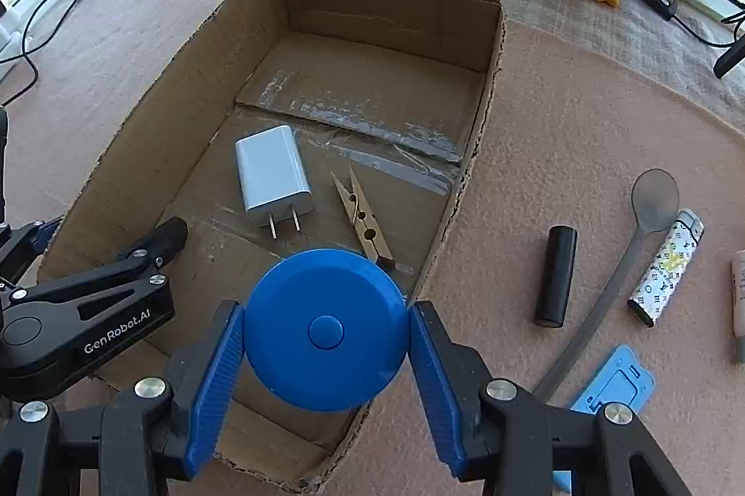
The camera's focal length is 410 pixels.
<question>Along the camera's left-right direction, which way would the black cylinder at column 558, row 275 have to move to get farther from the white charger: right or left?</question>
<answer>right</answer>
<question>In the camera's view, which way would the black cylinder at column 558, row 275 need to slide to line up with the round blue disc: right or left?</question>
<answer>left</answer>
<question>If this photo were flipped top-to-bottom, on which side would the patterned lighter appear, right or left?</question>
<answer>right</answer>
<question>Hit the patterned lighter sideways toward the farthest side edge of the frame. Which way is that, right or left?</question>
<answer>left</answer>
<question>Suppose you list the objects from nearest to farthest relative to the camera. Is the round blue disc listed later than the wooden clothespin?</question>
<answer>no</answer>
